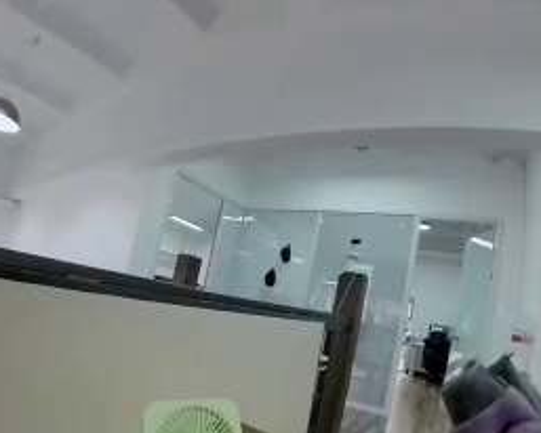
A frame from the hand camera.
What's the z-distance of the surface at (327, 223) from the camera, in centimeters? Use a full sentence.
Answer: The surface at (327, 223) sits 418 cm from the camera.
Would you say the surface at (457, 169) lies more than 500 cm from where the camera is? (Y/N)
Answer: N
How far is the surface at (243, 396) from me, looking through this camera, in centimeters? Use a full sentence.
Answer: From the lens, the surface at (243, 396) is about 70 cm away.
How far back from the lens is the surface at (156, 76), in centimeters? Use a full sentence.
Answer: The surface at (156, 76) is at a depth of 359 cm.
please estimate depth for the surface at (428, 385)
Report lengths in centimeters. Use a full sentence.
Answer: The z-distance from the camera to the surface at (428, 385) is 443 cm.
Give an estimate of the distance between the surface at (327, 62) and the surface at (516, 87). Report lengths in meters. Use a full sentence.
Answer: The Euclidean distance from the surface at (327, 62) to the surface at (516, 87) measures 1.33 m.
